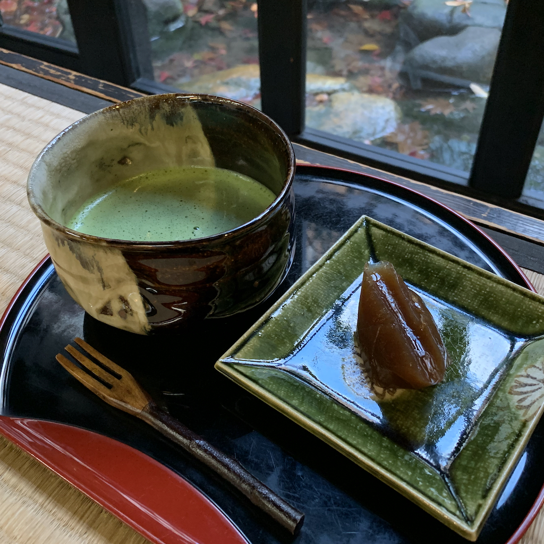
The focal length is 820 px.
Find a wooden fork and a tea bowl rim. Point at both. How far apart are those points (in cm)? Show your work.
Wooden fork: at (173, 429), depth ≈ 33.6 cm
Tea bowl rim: at (172, 243), depth ≈ 32.2 cm
Offset across the image ≈ 7.6 cm
Depth offset = 33.6 − 32.2 = 1.4 cm
Total distance = √(offset across the image² + depth offset²) = √(7.6² + 1.4²) = 7.7 cm
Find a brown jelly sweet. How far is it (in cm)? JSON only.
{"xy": [397, 332], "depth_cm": 34.8}
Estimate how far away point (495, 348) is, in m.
0.358
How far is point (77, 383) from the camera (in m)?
0.361
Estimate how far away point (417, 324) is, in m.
0.354
